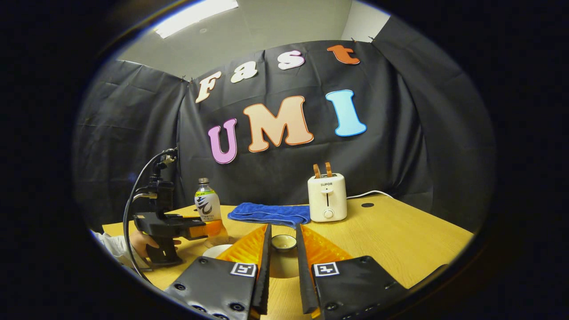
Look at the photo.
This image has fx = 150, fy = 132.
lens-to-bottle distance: 29.1 cm
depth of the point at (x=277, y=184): 79.9 cm
